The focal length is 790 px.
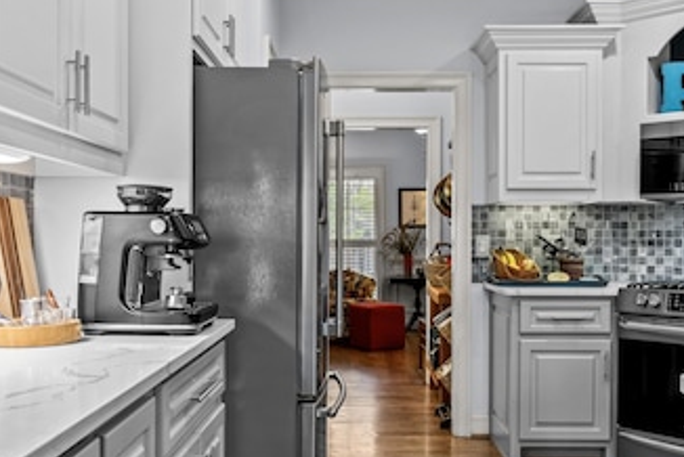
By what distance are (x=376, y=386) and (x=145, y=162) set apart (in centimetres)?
415

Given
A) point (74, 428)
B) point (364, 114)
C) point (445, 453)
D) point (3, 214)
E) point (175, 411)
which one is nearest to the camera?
point (74, 428)

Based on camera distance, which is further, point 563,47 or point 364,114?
point 364,114

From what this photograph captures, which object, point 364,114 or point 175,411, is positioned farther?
point 364,114

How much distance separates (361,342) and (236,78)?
623cm

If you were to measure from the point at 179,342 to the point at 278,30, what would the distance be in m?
2.98

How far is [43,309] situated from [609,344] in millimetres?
2957

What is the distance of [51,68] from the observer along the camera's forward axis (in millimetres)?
1907

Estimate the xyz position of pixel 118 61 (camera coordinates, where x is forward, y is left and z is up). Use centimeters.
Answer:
(241, 67, 50)

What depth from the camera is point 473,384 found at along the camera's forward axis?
4691 millimetres

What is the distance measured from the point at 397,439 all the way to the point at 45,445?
375 centimetres

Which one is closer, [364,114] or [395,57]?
[395,57]

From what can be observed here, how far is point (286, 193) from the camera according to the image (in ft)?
8.55

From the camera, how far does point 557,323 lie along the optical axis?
409cm

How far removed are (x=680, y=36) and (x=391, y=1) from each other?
1.66 m

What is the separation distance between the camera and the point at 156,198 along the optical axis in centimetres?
232

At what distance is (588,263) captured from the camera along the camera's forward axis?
15.2 ft

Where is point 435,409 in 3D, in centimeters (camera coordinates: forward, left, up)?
(537, -64, -125)

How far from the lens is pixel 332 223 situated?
3.23m

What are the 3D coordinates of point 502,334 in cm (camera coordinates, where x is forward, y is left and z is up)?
(439, -90, -59)

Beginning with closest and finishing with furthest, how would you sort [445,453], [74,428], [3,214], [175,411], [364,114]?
[74,428] → [175,411] → [3,214] → [445,453] → [364,114]

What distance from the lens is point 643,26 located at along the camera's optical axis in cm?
423

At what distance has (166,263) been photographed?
240cm
